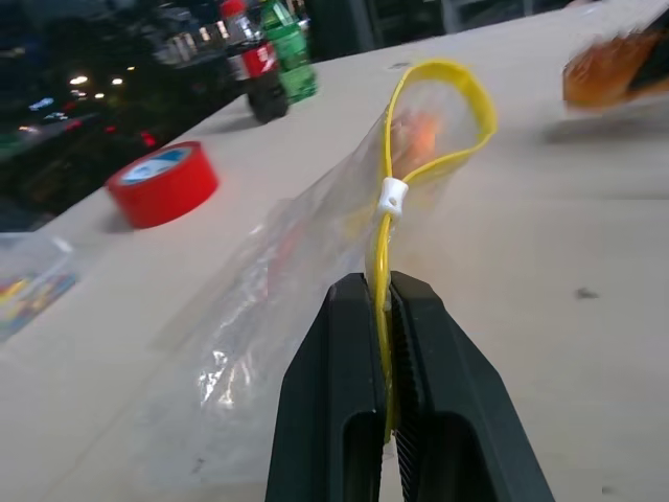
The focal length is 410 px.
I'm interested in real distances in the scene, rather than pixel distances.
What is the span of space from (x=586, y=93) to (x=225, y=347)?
0.983 feet

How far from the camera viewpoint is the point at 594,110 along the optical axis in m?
0.29

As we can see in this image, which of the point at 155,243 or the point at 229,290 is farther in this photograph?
the point at 155,243

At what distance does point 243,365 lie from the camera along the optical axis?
0.21m

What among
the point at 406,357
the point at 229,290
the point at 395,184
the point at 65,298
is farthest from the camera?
the point at 65,298

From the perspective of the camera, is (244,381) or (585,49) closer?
(244,381)

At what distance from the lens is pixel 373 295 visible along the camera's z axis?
8.3 centimetres

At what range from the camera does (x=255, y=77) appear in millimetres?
548

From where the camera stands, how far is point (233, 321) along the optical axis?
0.805 feet

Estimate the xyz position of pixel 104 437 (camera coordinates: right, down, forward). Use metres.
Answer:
(-0.117, 0.092, 0.206)

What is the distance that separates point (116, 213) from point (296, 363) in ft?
1.62

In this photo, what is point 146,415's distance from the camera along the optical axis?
0.21 meters

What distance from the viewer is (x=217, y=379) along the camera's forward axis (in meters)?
0.21

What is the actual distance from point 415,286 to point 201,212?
36.4cm

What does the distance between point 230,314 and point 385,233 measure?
0.18 metres

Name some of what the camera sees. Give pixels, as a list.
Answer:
- yellow seal strip (461, 99)

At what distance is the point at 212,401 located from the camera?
200 millimetres

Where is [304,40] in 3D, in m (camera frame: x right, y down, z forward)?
(-0.044, -0.314, 0.594)
